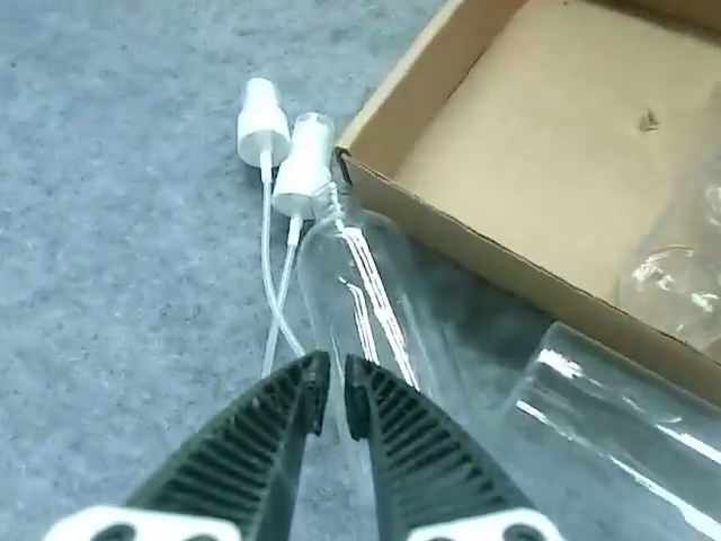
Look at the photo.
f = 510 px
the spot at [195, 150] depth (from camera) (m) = 0.241
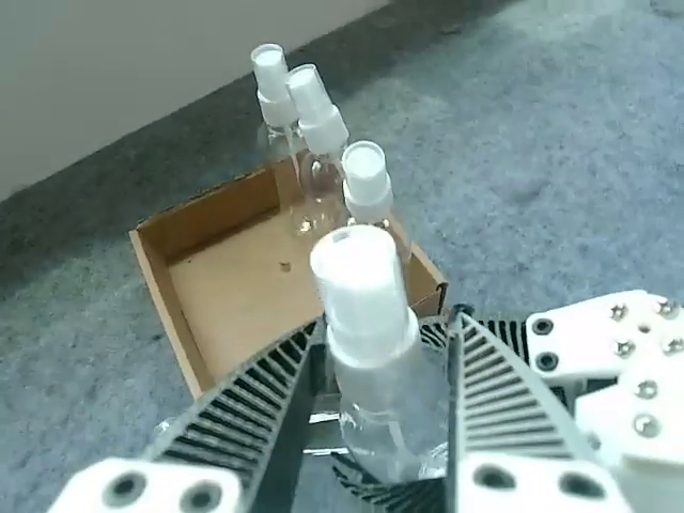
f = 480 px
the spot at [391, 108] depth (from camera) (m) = 0.451
